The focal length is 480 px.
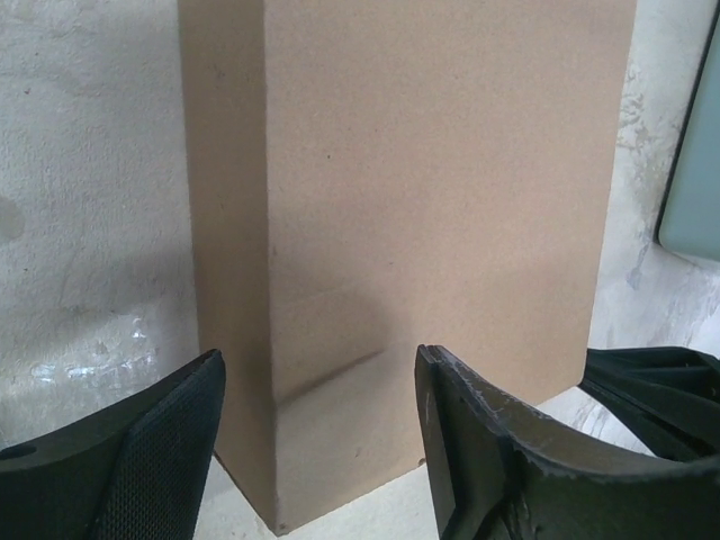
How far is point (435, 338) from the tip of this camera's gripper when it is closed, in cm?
4.3

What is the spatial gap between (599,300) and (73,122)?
1.248 feet

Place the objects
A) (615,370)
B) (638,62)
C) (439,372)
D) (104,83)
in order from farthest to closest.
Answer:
(638,62) > (615,370) > (104,83) > (439,372)

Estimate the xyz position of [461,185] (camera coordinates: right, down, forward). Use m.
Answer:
(0.034, -0.028, 0.162)

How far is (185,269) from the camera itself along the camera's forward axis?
174 mm

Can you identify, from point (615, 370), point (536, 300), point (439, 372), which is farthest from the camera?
point (615, 370)

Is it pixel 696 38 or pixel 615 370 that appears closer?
pixel 615 370

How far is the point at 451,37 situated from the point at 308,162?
6.2 cm

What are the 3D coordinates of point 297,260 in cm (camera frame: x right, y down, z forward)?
(-1.7, -0.3, 13.0)

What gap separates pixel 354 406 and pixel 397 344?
0.079 ft

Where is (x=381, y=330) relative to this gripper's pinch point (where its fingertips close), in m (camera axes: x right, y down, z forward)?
(0.017, -0.007, 0.005)

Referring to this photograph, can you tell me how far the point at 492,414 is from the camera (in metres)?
0.09

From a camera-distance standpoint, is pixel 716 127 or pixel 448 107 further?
pixel 716 127

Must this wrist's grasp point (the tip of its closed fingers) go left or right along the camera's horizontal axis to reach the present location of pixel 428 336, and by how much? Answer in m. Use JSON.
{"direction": "right", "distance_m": 0.034}

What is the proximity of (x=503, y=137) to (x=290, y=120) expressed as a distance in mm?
85

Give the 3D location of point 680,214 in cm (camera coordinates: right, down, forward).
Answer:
(27.3, -4.7, 41.3)

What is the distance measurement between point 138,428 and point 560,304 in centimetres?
18.9

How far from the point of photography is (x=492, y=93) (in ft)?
0.54

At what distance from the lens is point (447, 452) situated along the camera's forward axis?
120mm

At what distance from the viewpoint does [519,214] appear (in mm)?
186

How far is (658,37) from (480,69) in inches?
11.77

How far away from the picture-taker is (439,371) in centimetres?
12.6

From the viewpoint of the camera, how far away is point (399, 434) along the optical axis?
0.17m

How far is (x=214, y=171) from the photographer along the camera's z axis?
0.15m

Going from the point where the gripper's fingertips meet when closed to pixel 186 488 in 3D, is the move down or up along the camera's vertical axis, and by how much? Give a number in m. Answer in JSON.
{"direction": "down", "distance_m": 0.024}

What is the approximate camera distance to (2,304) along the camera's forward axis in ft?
0.46

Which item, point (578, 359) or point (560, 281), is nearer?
point (560, 281)
